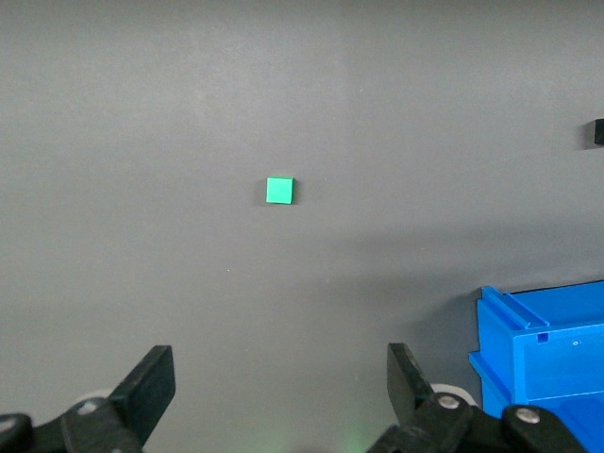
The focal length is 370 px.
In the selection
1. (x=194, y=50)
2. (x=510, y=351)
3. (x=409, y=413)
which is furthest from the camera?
(x=194, y=50)

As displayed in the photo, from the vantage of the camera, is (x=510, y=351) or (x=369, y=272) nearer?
(x=510, y=351)

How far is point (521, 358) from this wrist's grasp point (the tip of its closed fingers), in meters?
0.415

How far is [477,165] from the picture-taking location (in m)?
0.542

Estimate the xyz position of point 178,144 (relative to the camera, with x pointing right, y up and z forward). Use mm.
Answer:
(-188, 128, 544)

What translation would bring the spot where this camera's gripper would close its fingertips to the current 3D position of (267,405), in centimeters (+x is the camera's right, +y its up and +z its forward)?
(-5.6, -24.8, 48.1)

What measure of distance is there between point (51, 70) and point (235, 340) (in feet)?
1.620

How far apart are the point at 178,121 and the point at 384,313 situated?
0.439m

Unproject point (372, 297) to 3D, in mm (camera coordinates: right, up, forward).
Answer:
(109, -109, 594)

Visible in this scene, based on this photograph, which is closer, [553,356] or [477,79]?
[477,79]

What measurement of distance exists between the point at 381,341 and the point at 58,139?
0.598 meters

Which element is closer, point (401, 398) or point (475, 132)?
point (401, 398)

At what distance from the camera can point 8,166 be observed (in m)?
0.556

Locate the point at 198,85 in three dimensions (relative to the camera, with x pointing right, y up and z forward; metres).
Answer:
(-0.153, 0.209, 0.524)

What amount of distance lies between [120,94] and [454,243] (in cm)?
55.0

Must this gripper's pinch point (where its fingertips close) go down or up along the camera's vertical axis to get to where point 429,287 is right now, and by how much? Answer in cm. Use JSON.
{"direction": "down", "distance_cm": 2.9}

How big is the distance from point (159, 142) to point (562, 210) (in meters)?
0.619

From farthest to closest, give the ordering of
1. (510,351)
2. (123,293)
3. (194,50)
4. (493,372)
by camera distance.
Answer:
1. (123,293)
2. (493,372)
3. (194,50)
4. (510,351)

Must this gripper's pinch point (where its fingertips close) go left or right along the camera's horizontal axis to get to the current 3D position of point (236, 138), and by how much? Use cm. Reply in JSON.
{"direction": "left", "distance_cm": 9.1}

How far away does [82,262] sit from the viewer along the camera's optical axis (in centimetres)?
59.0

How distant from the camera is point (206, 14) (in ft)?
1.647

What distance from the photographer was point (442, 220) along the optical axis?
562mm

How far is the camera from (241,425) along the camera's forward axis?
65.6 cm

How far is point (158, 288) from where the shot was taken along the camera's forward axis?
59.8cm

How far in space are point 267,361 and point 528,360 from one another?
44.2 cm

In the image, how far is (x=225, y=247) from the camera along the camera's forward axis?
0.579m

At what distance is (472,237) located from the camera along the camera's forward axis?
1.862 feet
